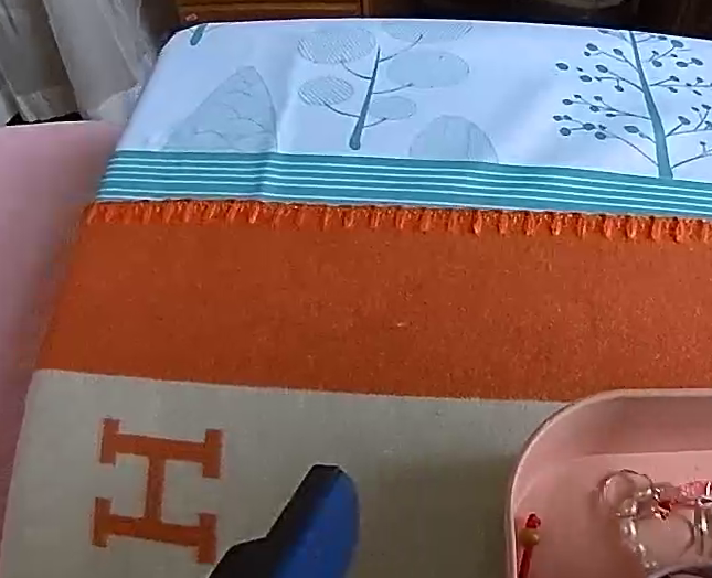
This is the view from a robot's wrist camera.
distance point (x=496, y=521) to the blanket @ (x=445, y=319): 7 centimeters.
distance point (x=124, y=21) to the tree-print cloth @ (x=555, y=98): 105 centimeters.
distance point (x=427, y=55) to point (x=408, y=554): 22 centimeters.
distance point (x=104, y=98) to point (x=690, y=486): 118 centimeters.
depth diff point (x=104, y=98) - the blanket @ (x=445, y=319): 91 centimeters.
point (x=408, y=554) depth value: 19 centimeters.
the tree-print cloth @ (x=555, y=98) depth from viewpoint: 28 centimeters.
